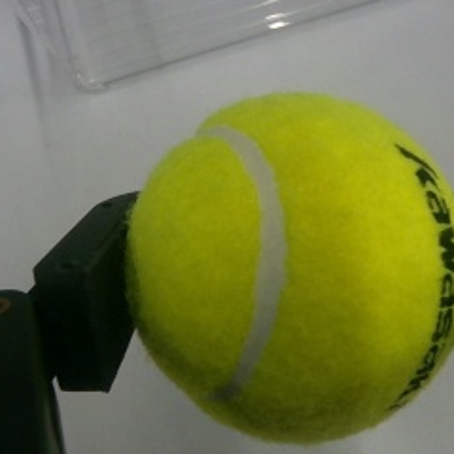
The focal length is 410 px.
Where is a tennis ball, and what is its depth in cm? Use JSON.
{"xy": [297, 248], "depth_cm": 6.4}
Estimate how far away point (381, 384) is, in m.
0.067
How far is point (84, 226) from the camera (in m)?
0.086
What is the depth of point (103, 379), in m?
0.076
